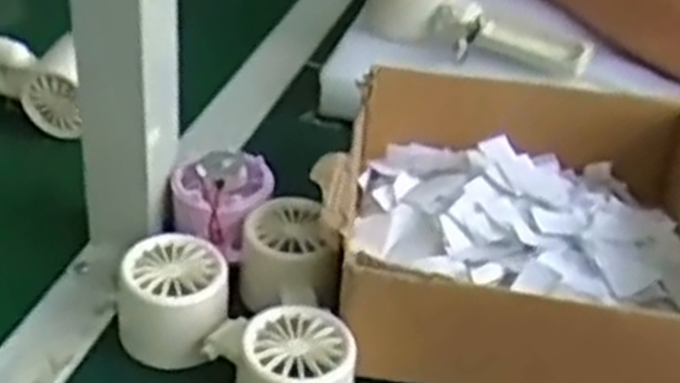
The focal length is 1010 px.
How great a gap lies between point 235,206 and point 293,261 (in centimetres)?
4.9

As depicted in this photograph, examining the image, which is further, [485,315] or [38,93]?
[38,93]

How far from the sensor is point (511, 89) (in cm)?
61.7

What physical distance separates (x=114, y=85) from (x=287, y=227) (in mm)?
118

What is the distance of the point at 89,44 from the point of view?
0.501 m

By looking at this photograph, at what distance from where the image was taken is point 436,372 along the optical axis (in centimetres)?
50.6

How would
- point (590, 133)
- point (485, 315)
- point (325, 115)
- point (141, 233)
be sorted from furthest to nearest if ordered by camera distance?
point (325, 115) → point (590, 133) → point (141, 233) → point (485, 315)

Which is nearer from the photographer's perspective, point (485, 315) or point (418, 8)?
point (485, 315)

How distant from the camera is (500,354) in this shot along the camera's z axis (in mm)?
493

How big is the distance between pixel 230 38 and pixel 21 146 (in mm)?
291

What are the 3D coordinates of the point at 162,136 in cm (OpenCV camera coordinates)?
(-9.6, -3.0, 54.1)

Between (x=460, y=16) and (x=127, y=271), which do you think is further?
(x=460, y=16)

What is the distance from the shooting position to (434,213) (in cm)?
57.0

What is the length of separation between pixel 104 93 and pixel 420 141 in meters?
0.221

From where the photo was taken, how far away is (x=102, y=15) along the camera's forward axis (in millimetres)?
486

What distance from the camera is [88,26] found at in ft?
1.620

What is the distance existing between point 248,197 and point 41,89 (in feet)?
0.623

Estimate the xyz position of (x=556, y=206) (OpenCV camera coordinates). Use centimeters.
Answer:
(12.2, 0.8, 58.3)

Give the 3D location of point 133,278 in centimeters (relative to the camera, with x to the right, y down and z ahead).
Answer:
(-10.3, 4.4, 50.1)

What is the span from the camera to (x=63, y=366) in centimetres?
50.2

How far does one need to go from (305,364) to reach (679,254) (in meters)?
0.241

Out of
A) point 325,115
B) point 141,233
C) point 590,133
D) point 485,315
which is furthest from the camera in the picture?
point 325,115

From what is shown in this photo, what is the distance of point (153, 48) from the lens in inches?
19.87
